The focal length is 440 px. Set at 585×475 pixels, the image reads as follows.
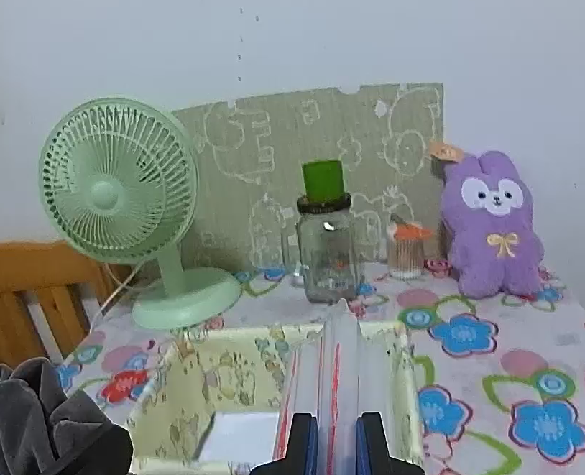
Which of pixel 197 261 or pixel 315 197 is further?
pixel 197 261

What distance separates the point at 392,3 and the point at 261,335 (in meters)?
0.510

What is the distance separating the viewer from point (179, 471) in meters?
0.223

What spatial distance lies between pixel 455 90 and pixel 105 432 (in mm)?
639

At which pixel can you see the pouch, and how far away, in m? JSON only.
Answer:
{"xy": [25, 420], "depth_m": 0.109}

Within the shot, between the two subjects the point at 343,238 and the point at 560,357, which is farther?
the point at 343,238

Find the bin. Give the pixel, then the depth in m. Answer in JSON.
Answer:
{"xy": [172, 420], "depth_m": 0.314}

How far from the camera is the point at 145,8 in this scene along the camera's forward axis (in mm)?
622

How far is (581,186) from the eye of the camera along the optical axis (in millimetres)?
616

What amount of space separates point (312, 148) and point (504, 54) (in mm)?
331

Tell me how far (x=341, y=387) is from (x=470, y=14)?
0.629 metres

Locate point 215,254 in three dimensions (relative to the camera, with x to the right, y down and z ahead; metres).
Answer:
(-0.130, 0.027, 0.750)

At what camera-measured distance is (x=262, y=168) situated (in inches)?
27.24

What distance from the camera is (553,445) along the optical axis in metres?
0.291

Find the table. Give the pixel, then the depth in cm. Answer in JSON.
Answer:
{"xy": [545, 420], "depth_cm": 32.1}

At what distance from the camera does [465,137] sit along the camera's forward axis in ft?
2.061

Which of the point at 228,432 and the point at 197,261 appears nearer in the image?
the point at 228,432

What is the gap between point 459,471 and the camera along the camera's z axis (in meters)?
0.292

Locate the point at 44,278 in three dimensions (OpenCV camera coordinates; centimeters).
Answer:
(-48.8, 6.0, 77.2)

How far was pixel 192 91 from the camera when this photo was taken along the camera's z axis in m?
0.663
